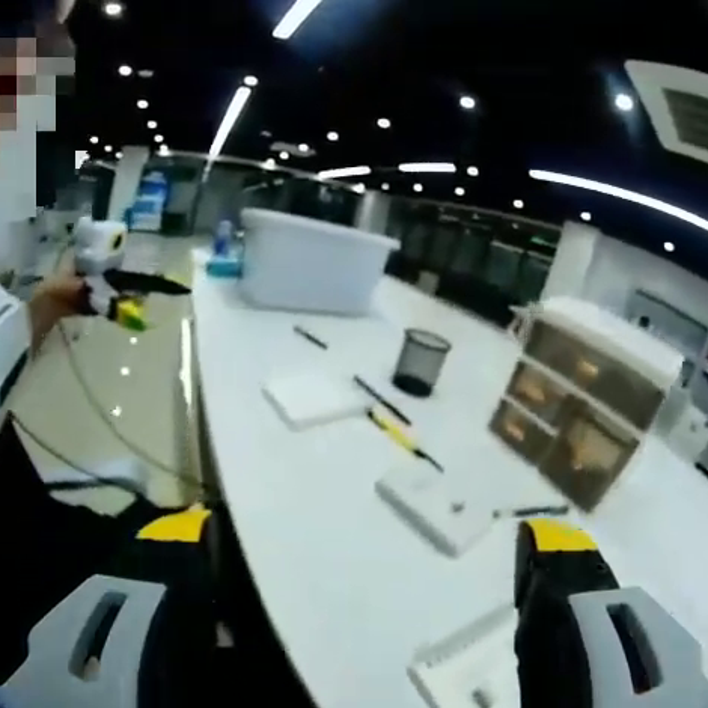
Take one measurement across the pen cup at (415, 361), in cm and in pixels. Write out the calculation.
Actual size ≈ 7.5 cm
Opposite edges: (399, 356), (440, 370)
Size in the image = √((440 − 399)² + (370 − 356)²) = 43 px
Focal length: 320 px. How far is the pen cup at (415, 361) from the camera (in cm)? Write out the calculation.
Distance from the camera = focal length × actual size ÷ size in the image = 320 × 7.5 ÷ 43 = 55.8 cm
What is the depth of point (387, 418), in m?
0.467
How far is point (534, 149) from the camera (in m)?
2.780
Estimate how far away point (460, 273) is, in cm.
550.0
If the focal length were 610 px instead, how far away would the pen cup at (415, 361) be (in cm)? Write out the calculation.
Distance from the camera = focal length × actual size ÷ size in the image = 610 × 7.5 ÷ 43 = 106.4 cm
